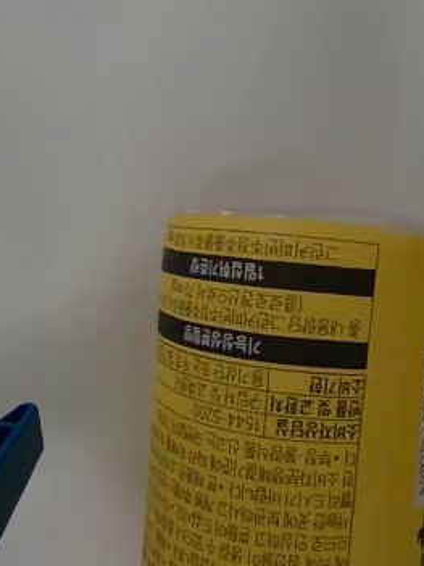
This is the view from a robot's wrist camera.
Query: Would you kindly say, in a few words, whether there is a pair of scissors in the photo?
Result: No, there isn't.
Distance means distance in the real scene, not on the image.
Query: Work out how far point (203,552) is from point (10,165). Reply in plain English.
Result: The estimated distance from point (10,165) to point (203,552) is 10.9 centimeters.
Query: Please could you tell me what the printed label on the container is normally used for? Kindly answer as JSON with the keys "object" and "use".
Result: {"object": "printed label", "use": "giving information about the product"}
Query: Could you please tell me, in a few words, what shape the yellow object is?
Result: Roughly cylindrical
